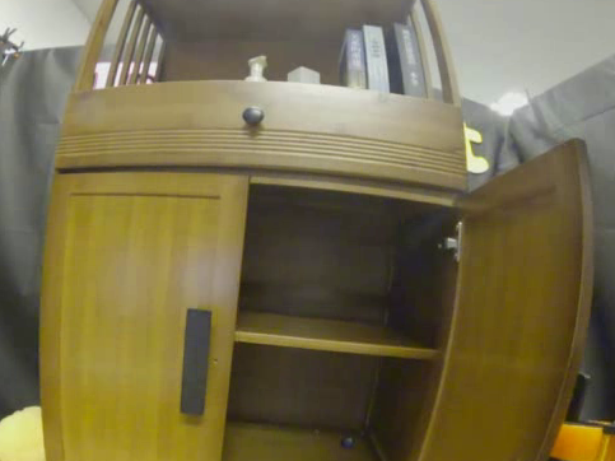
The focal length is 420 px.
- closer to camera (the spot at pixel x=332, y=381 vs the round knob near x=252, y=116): The round knob near x=252, y=116.
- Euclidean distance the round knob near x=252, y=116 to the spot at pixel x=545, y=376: 19 in.
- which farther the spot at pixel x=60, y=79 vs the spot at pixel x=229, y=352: The spot at pixel x=60, y=79.
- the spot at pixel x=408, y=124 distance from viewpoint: 23 in.
